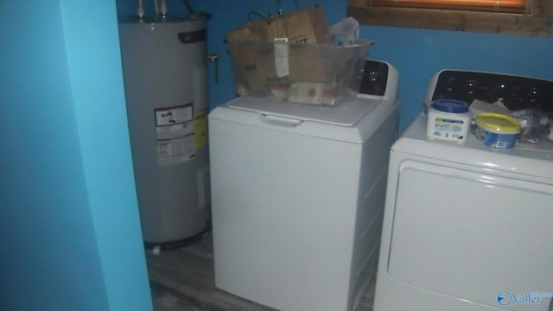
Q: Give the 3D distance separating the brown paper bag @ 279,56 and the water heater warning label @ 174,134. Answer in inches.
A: 28.1 in.
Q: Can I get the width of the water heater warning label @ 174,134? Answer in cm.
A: 18.0 cm.
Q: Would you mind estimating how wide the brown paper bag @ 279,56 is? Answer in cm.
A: 29.6 cm.
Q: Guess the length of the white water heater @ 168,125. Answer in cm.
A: 107.3 cm.
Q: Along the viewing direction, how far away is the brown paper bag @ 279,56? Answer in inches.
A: 103.4 in.
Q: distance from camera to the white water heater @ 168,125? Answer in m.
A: 3.015 m.
